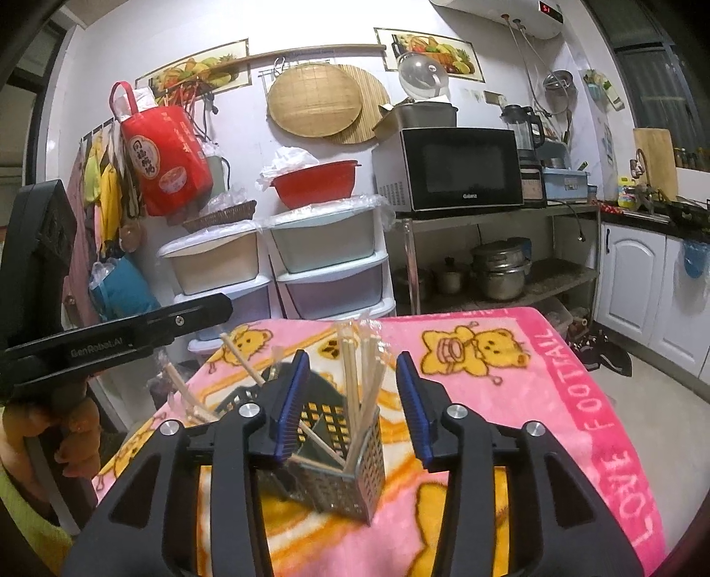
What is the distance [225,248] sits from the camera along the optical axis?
726 mm

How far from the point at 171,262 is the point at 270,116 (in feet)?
2.248

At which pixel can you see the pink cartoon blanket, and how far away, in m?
(509,399), 0.335 m

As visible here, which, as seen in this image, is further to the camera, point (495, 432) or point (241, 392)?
point (241, 392)

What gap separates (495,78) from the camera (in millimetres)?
1006

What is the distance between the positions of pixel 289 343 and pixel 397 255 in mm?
682

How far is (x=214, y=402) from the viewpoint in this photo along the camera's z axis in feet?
1.452

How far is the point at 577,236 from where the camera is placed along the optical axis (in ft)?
3.727

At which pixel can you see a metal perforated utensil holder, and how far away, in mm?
(355, 462), 184 mm

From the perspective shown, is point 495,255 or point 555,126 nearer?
point 495,255

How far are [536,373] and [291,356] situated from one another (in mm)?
487

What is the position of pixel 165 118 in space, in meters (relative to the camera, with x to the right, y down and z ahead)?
(-0.631, -0.585, 0.614)

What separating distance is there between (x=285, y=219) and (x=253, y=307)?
0.300 metres

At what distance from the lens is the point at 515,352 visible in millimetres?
433

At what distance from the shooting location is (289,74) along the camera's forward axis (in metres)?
0.839

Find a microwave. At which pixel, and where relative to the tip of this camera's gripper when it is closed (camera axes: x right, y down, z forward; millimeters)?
(457,168), offset (315, -407, 589)

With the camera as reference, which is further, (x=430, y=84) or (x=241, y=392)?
(x=430, y=84)

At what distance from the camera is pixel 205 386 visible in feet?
1.618

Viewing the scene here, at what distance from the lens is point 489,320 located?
56.8 centimetres

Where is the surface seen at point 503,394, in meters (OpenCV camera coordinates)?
(0.231, 0.157, 0.348)
